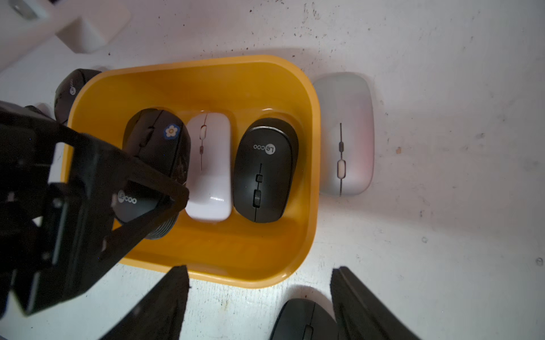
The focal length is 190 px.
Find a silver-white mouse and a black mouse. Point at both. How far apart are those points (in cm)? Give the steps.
Silver-white mouse: pixel (343, 92), depth ≈ 18.5 cm
Black mouse: pixel (265, 159), depth ≈ 17.8 cm
Difference in the image plane ≈ 9.7 cm
Depth difference = 18.5 - 17.8 = 0.7 cm
Straight-line distance = √(difference in the image plane² + depth difference²) = √(9.7² + 0.7²) = 9.7 cm
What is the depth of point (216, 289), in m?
0.213
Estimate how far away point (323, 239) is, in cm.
19.1
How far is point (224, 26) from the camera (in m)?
0.238
